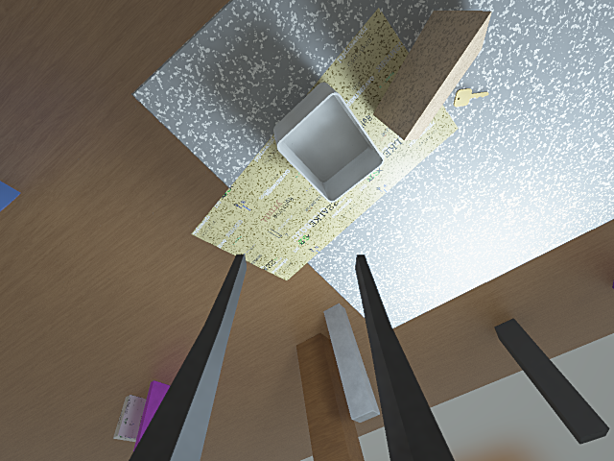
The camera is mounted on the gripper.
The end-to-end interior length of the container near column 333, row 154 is 13 centimeters.
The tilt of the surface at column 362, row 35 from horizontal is 1°.
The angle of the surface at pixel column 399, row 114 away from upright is 0°.
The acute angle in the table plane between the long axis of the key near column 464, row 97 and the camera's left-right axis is 5°.
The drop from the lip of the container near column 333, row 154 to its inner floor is 7 centimeters.
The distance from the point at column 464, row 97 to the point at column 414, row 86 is 15 centimeters.
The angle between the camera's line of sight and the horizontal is 51°.
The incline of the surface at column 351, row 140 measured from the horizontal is 0°.
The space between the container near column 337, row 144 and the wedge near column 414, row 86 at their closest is 3 centimeters.
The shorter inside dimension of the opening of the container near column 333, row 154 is 11 centimeters.
